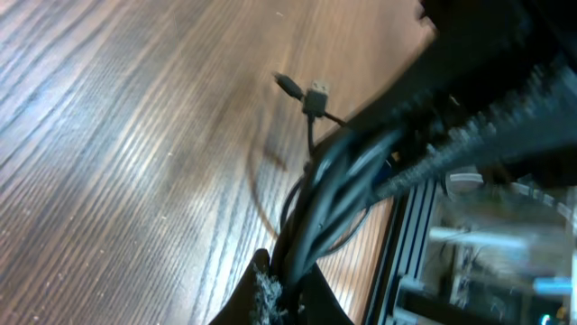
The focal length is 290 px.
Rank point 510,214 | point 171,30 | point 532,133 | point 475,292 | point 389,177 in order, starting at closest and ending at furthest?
point 532,133 < point 389,177 < point 171,30 < point 510,214 < point 475,292

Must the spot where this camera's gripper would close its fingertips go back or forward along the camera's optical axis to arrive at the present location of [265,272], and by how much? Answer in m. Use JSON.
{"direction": "back", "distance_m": 0.018}

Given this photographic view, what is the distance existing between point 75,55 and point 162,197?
9.8cm

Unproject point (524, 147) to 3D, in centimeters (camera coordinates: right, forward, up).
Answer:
(6.8, 8.4, 0.5)

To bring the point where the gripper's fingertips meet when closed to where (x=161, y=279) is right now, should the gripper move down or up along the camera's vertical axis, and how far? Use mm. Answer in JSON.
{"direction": "down", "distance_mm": 43}

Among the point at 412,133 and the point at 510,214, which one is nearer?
the point at 412,133

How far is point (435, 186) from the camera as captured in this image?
37.4 cm

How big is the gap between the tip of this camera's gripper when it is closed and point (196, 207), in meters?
0.130

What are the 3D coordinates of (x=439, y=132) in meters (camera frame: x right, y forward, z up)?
(0.046, 0.090, 0.009)

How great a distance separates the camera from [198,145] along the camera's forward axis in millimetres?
211

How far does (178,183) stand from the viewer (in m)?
0.201

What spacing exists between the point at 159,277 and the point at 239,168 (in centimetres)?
9.3

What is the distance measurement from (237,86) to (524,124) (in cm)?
19.2

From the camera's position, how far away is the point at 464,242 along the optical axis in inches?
54.88

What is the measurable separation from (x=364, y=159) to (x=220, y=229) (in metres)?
0.152

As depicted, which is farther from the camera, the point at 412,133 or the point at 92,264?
the point at 92,264

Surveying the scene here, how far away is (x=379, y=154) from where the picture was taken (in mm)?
97

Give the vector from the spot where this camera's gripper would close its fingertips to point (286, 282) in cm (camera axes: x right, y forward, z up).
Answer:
(0.0, -1.4, 0.1)

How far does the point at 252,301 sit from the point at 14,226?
16.1 cm

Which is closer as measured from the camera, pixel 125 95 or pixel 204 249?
pixel 125 95

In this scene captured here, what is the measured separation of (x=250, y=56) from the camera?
0.241 meters

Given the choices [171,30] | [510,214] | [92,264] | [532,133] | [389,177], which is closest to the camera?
[532,133]

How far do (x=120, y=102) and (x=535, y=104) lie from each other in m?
0.203

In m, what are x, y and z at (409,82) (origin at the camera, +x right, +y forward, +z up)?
(0.037, 0.091, 0.025)

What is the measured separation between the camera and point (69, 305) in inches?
6.37

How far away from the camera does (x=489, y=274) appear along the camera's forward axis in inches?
93.04

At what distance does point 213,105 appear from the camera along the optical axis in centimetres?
21.9
